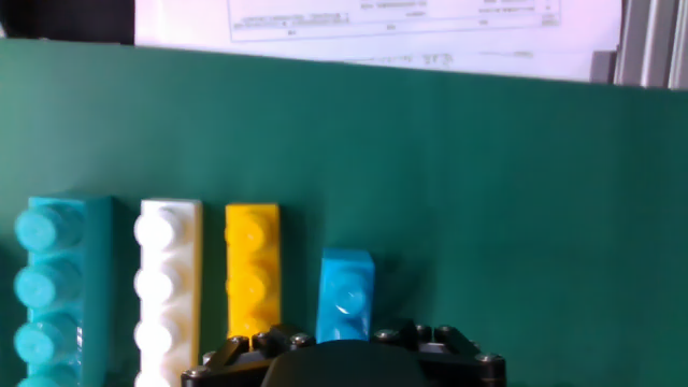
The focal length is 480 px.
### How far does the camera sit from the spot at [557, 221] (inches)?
13.4 inches

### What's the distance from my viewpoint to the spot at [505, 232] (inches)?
13.3 inches

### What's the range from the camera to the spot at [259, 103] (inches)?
12.5 inches

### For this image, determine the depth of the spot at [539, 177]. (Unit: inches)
13.2 inches

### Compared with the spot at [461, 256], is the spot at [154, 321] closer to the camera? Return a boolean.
true

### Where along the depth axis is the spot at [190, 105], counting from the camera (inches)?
12.4 inches

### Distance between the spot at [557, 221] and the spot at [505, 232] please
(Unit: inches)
1.5 inches

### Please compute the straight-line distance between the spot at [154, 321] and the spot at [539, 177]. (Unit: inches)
10.5 inches

